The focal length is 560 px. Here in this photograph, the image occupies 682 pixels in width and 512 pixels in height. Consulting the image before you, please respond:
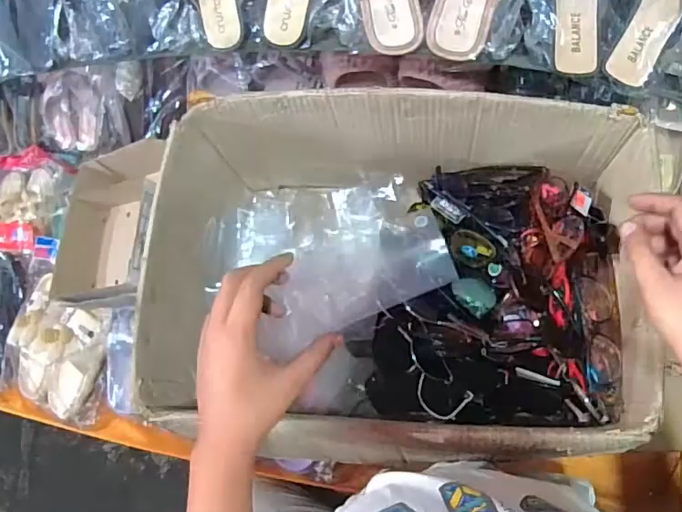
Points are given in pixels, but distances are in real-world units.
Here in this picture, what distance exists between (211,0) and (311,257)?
352 mm

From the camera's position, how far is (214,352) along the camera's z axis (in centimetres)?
43.5

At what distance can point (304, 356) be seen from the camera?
18.06 inches

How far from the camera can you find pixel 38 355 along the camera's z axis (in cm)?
80.3

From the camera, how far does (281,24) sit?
60.6 centimetres

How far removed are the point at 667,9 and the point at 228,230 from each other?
0.584 meters

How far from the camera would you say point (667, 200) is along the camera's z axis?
0.402m

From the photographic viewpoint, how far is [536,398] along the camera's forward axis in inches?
24.34

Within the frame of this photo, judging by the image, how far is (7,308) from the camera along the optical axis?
933 millimetres

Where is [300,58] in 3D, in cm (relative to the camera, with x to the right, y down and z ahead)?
(-6.9, -28.5, 77.8)

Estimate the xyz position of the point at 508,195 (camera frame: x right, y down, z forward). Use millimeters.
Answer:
(202, -78, 670)

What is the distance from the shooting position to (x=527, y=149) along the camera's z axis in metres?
0.648

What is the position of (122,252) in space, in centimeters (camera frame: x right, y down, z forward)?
(-34.6, -1.9, 84.1)

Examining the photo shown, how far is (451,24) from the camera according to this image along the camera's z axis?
555 millimetres
